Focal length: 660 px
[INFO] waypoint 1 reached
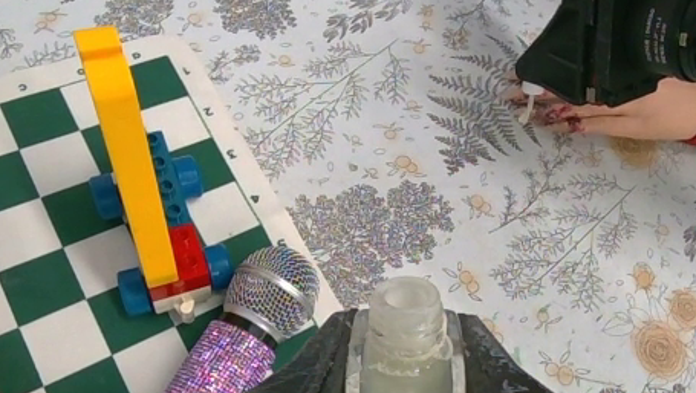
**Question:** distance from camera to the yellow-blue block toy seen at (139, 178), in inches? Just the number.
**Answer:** 11.7

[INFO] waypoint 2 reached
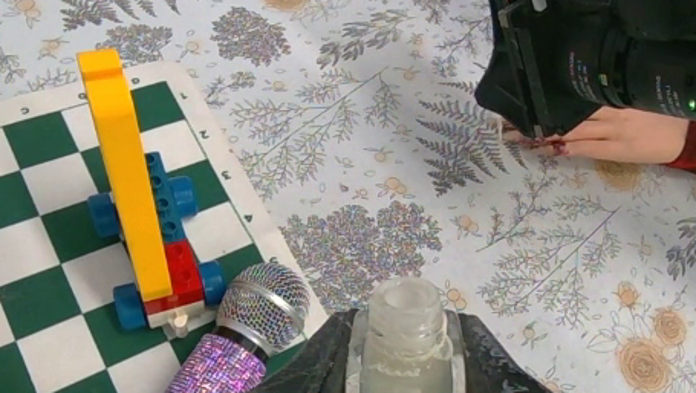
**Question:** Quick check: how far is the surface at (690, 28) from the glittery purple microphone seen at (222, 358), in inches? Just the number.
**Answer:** 11.3

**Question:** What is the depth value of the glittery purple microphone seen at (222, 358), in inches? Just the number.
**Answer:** 14.0

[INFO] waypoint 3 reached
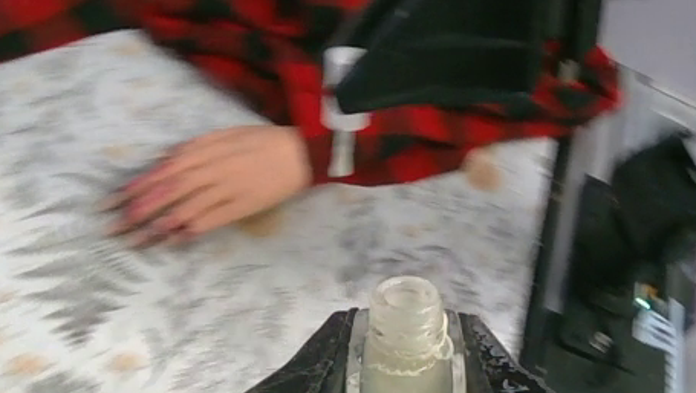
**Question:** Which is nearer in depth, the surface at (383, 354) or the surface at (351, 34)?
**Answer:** surface at (383, 354)

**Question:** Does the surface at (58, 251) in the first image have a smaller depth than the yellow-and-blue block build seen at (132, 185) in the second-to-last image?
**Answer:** No

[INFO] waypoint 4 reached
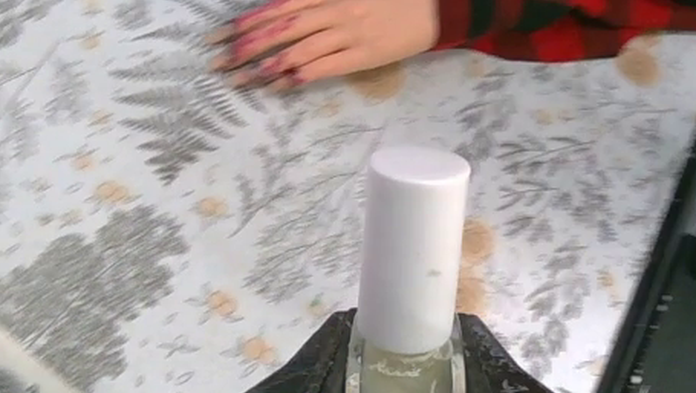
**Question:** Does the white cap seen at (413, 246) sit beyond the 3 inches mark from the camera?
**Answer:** Yes

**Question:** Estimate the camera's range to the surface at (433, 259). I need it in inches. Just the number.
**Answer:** 3.9

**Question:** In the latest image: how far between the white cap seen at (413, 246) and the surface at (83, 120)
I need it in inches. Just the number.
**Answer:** 15.0

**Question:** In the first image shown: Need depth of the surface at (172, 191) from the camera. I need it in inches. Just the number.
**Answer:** 14.8

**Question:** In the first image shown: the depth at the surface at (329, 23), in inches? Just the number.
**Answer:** 20.7

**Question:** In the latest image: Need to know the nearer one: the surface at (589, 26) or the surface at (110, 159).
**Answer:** surface at (110, 159)

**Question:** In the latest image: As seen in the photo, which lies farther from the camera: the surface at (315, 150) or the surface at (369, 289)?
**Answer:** surface at (315, 150)

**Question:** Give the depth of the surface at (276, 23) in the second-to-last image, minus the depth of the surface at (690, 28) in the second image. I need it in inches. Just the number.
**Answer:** 12.8

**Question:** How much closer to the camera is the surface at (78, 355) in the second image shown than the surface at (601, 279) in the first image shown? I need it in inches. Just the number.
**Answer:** 2.5

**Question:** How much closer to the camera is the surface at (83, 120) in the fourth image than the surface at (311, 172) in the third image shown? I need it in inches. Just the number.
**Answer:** 4.0

